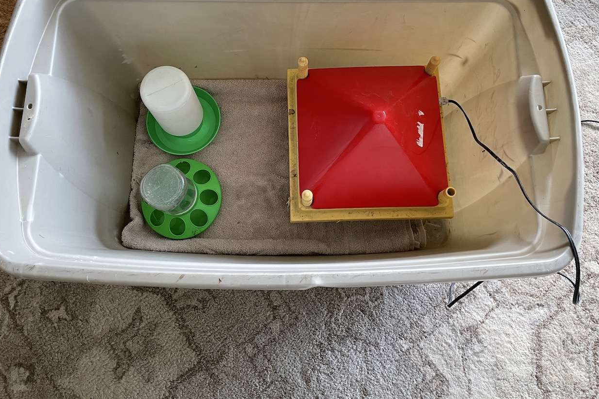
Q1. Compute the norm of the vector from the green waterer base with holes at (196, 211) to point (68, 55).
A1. 0.377 m

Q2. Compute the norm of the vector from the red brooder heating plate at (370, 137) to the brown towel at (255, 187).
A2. 0.308 m

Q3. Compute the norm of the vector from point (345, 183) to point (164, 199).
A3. 0.338 m

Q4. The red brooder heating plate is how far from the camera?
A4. 1.018 m

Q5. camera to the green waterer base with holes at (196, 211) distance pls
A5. 1.160 m

